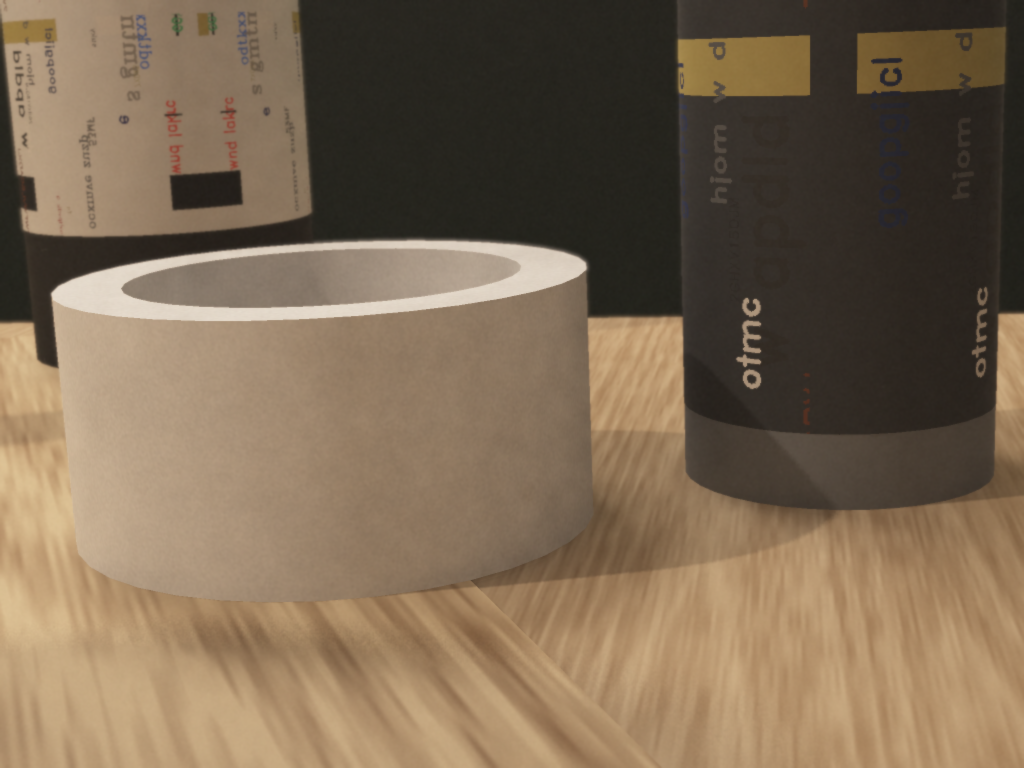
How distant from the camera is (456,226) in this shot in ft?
2.68

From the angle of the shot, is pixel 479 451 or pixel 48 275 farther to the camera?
pixel 48 275

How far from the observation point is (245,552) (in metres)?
0.27

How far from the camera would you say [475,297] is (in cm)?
27.6

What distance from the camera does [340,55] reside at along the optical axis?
0.81 m

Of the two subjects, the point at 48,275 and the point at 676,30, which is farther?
the point at 676,30

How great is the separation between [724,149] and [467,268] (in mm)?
61

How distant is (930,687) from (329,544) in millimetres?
100

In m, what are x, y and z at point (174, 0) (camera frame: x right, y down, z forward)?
(-0.094, -0.107, 0.450)

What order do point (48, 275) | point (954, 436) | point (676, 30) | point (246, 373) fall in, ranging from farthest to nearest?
point (676, 30), point (48, 275), point (954, 436), point (246, 373)

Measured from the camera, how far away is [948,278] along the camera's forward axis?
30.6cm

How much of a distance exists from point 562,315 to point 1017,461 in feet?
0.38

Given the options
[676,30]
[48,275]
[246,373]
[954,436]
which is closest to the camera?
[246,373]

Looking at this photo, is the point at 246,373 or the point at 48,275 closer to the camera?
the point at 246,373

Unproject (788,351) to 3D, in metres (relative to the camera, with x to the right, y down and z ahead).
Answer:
(0.053, -0.006, 0.308)

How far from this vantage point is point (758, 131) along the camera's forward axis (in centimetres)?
30.3

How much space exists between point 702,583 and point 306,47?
1.932 feet

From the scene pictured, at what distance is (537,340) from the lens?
11.11 inches

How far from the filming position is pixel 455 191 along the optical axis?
0.81 m

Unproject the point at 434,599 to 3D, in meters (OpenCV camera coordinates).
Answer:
(-0.013, 0.036, 0.270)

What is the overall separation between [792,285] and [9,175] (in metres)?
0.64

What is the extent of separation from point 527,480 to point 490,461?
0.01 metres

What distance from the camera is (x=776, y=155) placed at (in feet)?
0.99
